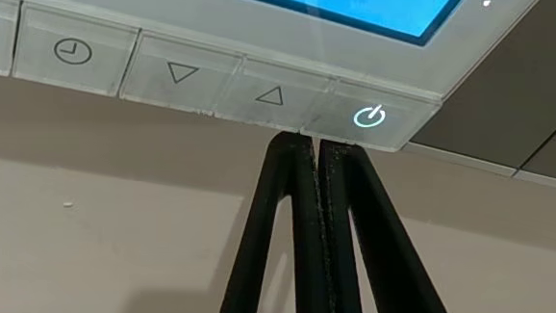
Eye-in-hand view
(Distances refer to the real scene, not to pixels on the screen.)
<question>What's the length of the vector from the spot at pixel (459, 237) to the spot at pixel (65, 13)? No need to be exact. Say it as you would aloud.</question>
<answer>fourteen centimetres</answer>
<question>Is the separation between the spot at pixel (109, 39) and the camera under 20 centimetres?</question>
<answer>yes</answer>
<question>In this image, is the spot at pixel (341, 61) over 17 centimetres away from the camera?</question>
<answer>no</answer>
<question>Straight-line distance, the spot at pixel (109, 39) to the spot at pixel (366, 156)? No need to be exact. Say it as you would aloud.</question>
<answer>five centimetres</answer>
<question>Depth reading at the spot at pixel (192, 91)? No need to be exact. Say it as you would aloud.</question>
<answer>ten centimetres</answer>
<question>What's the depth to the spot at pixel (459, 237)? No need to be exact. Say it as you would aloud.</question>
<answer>nineteen centimetres</answer>
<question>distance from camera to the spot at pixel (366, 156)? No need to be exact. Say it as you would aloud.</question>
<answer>twelve centimetres</answer>
